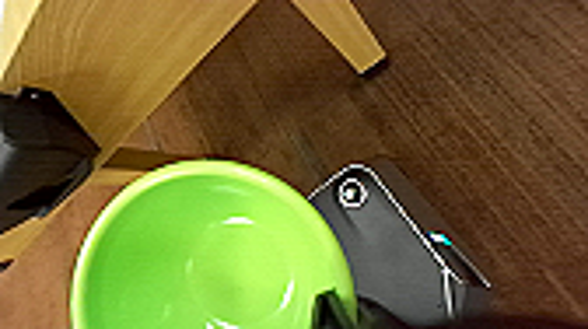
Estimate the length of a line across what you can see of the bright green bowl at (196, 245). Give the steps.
Real size ≈ 11.5 cm
Edges: (82, 245), (337, 245)
Size in the image = 337 − 82 = 255 px
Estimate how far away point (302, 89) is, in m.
1.004
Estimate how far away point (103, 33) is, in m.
0.256
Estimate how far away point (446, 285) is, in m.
0.502
